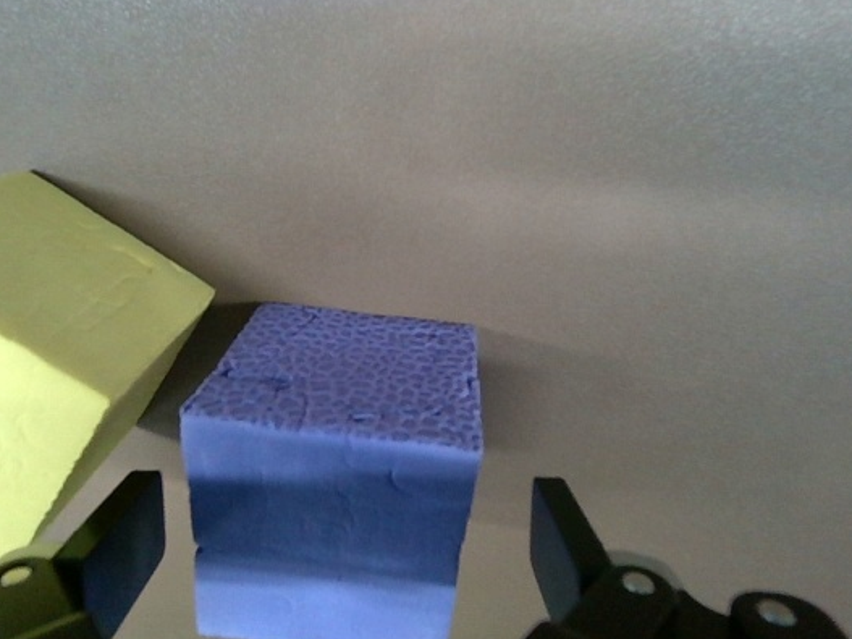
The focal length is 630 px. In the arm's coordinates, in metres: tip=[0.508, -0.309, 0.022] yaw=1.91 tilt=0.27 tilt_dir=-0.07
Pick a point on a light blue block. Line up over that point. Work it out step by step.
Light blue block: at (335, 490)
Where the gripper would land: (348, 509)
Offset right in the picture: about 0.004 m
Offset up in the picture: about 0.029 m
Picture right, in the arm's axes = (cos(yaw), sin(yaw)) = (cos(1.91), sin(1.91)) = (-0.333, 0.943)
Picture up, in the arm's axes = (-sin(yaw), cos(yaw)) = (-0.943, -0.333)
Move = offset right * picture right + offset up * picture up = 0.004 * (-0.333, 0.943) + 0.029 * (-0.943, -0.333) = (-0.029, -0.006) m
Goal = tip + move = (0.508, -0.309) + (-0.029, -0.006) = (0.479, -0.315) m
Distance to move = sqrt((-0.029)^2 + (-0.006)^2) = 0.030 m
Lined up before the move (within 0.02 m)? 0.030 >= 0.02, so no
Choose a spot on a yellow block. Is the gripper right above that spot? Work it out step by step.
Yellow block: at (4, 347)
Where the gripper would land: (348, 509)
Offset right in the picture: about -0.063 m
Offset up in the picture: about 0.059 m
Picture right, in the arm's axes = (cos(yaw), sin(yaw)) = (cos(1.91), sin(1.91)) = (-0.333, 0.943)
Picture up, in the arm's axes = (-sin(yaw), cos(yaw)) = (-0.943, -0.333)
Move = offset right * picture right + offset up * picture up = -0.063 * (-0.333, 0.943) + 0.059 * (-0.943, -0.333) = (-0.035, -0.079) m
Goal = tip + move = (0.508, -0.309) + (-0.035, -0.079) = (0.473, -0.388) m
Distance to move = sqrt((-0.035)^2 + (-0.079)^2) = 0.086 m
Lined up (within 0.02 m)? 0.086 >= 0.02, so no
